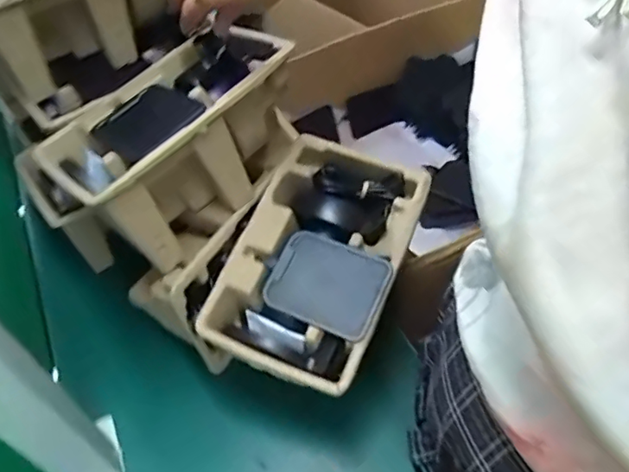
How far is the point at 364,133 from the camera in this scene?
1.009m

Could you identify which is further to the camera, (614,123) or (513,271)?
(513,271)

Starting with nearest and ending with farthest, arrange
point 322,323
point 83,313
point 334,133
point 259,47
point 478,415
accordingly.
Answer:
point 478,415, point 322,323, point 259,47, point 83,313, point 334,133

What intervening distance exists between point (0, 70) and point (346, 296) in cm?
47.1

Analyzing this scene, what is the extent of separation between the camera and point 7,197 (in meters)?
0.966

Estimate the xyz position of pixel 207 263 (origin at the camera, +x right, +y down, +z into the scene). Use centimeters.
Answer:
(-9.9, 2.5, 50.1)

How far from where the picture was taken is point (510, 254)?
22.8cm

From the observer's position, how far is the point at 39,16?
0.486 metres

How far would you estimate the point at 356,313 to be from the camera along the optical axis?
1.533ft

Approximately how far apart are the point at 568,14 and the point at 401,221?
303 mm

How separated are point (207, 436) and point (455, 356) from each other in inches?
12.54

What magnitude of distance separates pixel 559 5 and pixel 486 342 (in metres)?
0.197

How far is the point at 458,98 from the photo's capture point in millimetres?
888

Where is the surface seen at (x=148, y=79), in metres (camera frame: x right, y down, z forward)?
(-0.162, -0.152, 0.527)

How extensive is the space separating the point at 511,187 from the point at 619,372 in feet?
0.284

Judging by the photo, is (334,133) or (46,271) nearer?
(46,271)

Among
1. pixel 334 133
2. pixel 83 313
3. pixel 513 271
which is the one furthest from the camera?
pixel 334 133

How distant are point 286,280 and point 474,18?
0.780m

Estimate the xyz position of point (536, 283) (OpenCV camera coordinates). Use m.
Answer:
(0.086, 0.019, 0.212)

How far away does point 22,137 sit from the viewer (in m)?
0.754

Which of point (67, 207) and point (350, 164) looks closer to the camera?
point (350, 164)

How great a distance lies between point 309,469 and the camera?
514mm

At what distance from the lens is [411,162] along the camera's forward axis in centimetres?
98.8
